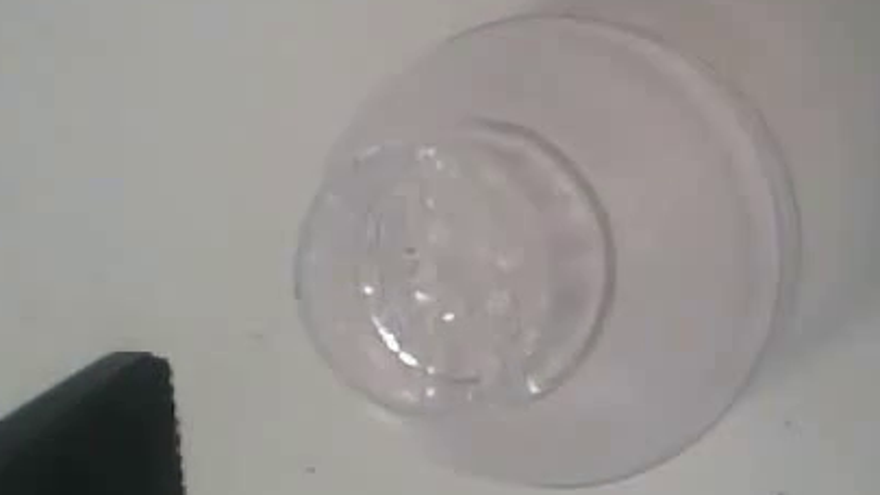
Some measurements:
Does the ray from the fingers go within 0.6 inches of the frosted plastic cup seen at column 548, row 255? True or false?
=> False
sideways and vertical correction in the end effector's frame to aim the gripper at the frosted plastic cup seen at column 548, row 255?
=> 0.3 inches to the left, 1.1 inches down
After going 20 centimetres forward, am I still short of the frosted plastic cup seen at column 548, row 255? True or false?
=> False
